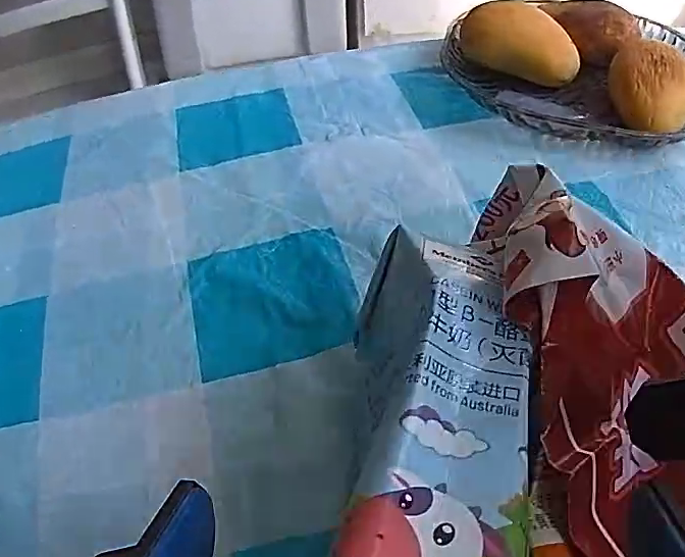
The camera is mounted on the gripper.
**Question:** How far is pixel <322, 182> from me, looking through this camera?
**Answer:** Somewhere near 25.1 centimetres.

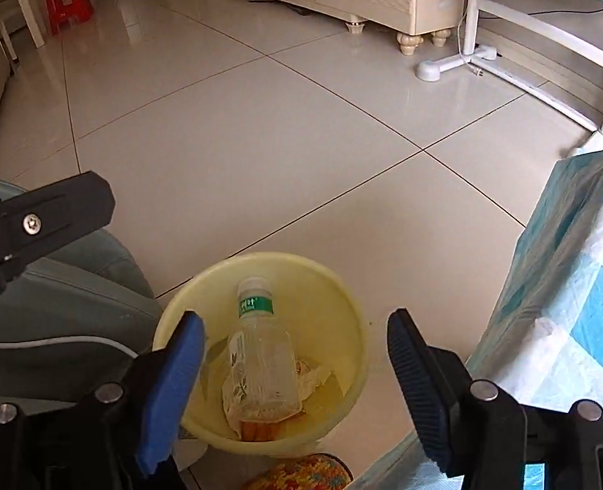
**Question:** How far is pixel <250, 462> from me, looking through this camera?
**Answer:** Somewhere near 47.2 centimetres.

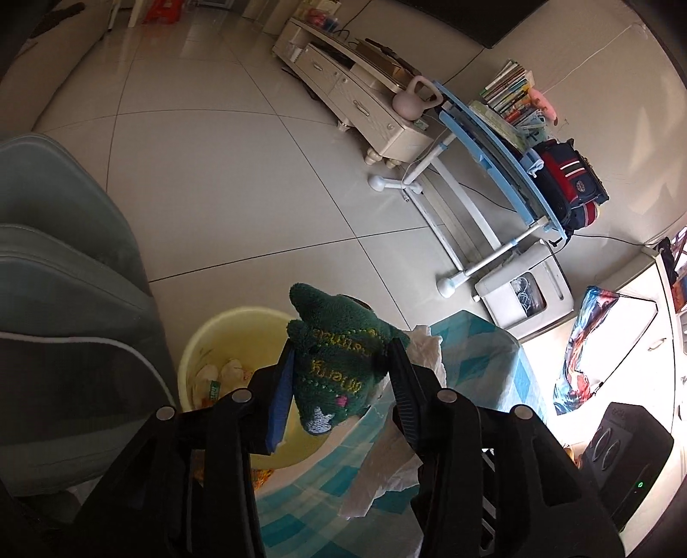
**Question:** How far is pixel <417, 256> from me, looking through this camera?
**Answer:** Somewhere near 109.8 centimetres.

